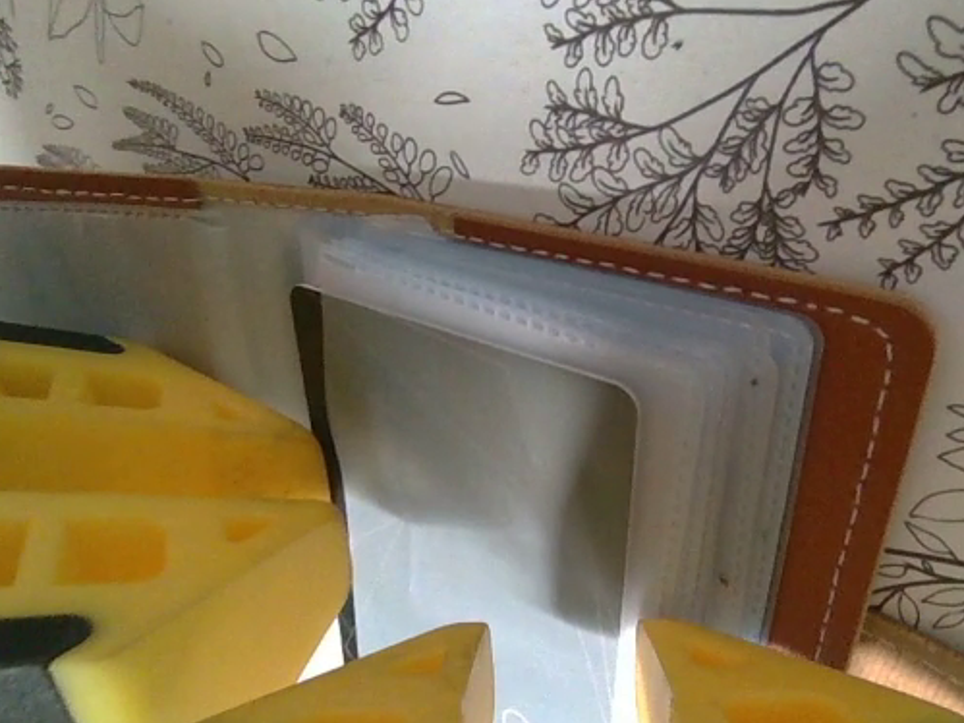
### Please report the distance between the fingertips and the tan stitched strap at (901, 658).
A: 79 mm
B: 41 mm
C: 11 mm
D: 21 mm
B: 41 mm

